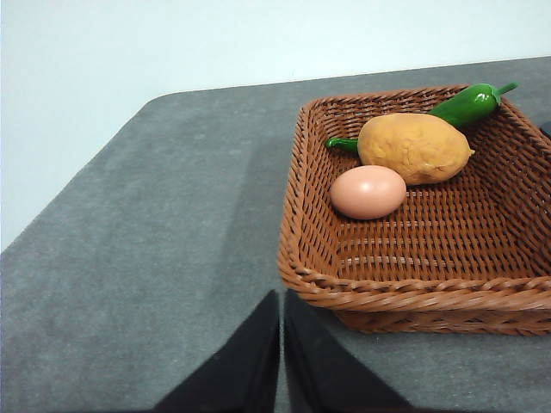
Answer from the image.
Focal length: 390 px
Between saying the green pepper at 477,101 is on the photo's right and saying it is on the photo's left, which is accurate, the first or the second?
the first

Suppose someone pokes the egg at 368,191 so it slides left in the picture; does it go toward the centre or away from the centre of the frame?
toward the centre

After mirroring the image left-to-right, would the green pepper at 477,101 sit to the left or right of the egg at 368,191?
left

If each half of the frame held a separate inventory, which half's inventory, right or left, would contain the wicker basket at 458,261?
right

